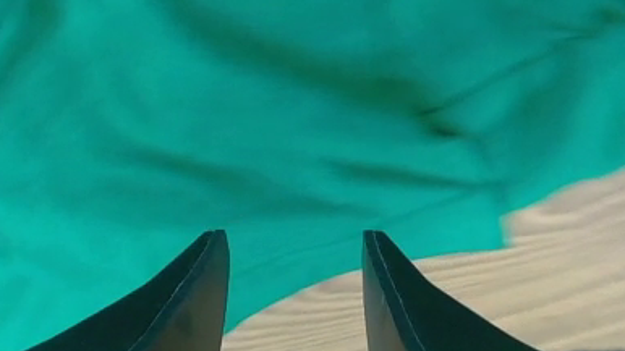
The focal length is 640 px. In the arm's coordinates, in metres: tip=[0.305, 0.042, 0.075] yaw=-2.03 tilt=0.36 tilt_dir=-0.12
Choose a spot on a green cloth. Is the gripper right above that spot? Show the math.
Green cloth: at (122, 12)
Where the gripper would land: (322, 129)
Error right in the image ≈ -0.059 m
Error up in the image ≈ 0.036 m
Image right, in the arm's axes = (cos(yaw), sin(yaw)) = (cos(-2.03), sin(-2.03)) = (-0.443, -0.896)
Image up, in the arm's axes = (-sin(yaw), cos(yaw)) = (0.896, -0.443)
Move = error right × image right + error up × image up = -0.059 × (-0.443, -0.896) + 0.036 × (0.896, -0.443) = (0.058, 0.037) m
Goal = tip + move = (0.305, 0.042) + (0.058, 0.037) = (0.363, 0.079) m
Distance to move = √(0.058² + 0.037²) = 0.069 m
Lined up (within 0.02 m)? 0.069 ≥ 0.02, so no
